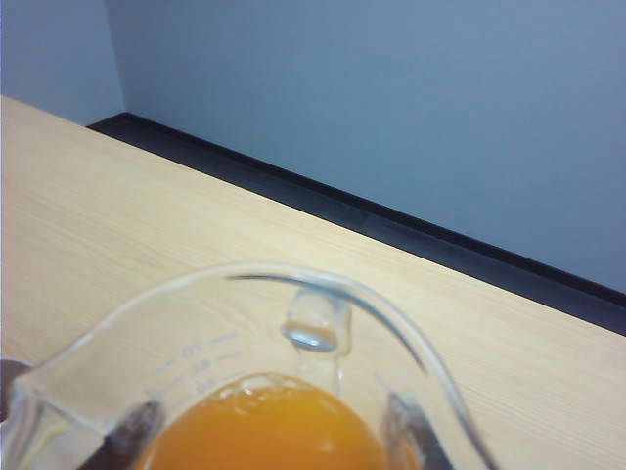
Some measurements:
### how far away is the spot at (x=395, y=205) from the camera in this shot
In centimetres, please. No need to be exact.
Its depth is about 183 cm.

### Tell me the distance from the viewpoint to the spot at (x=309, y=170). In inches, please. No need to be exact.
Close to 76 in.

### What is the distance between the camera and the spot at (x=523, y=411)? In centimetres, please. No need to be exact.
I'd say 39 cm.

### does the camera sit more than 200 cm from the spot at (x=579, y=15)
no

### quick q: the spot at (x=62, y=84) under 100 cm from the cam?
no

